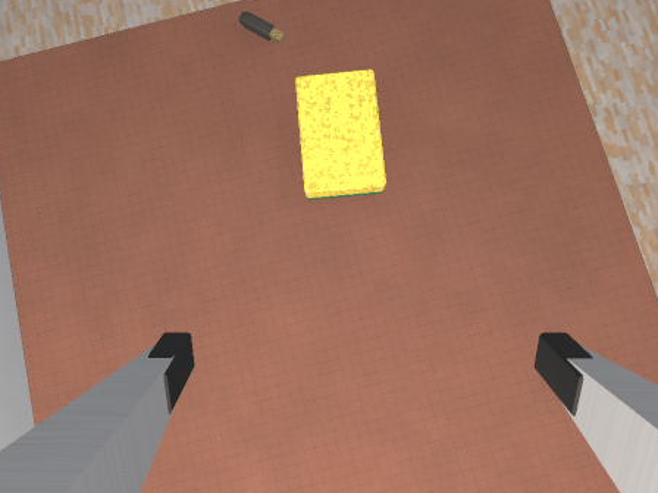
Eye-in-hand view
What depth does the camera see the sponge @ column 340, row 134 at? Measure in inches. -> 15.2 in
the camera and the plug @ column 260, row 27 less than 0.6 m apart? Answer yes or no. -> yes
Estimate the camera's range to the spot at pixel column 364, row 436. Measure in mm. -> 373 mm
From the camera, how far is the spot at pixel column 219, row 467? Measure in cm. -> 37.0 cm
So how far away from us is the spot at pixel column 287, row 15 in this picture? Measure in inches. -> 17.1 in
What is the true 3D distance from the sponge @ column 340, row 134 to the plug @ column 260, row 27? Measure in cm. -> 13.5 cm
